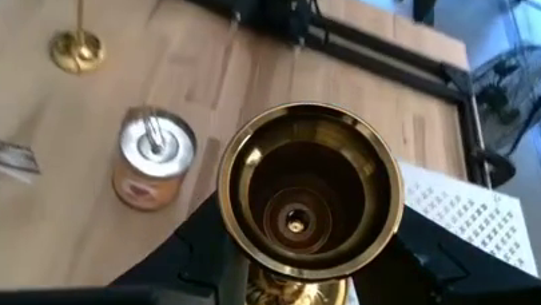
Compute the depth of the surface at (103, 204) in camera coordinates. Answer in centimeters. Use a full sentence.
The range from the camera to the surface at (103, 204) is 46.4 cm.
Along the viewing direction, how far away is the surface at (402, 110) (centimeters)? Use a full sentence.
The surface at (402, 110) lies at roughly 70.9 cm from the camera.
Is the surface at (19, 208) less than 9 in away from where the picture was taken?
no
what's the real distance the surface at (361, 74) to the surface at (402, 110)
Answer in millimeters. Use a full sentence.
A straight line from the surface at (361, 74) to the surface at (402, 110) would be 90 mm long.
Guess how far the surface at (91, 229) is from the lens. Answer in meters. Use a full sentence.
Relative to the camera, the surface at (91, 229) sits at a depth of 0.447 m.
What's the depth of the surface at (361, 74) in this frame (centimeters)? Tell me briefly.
The surface at (361, 74) sits 71.4 cm from the camera.
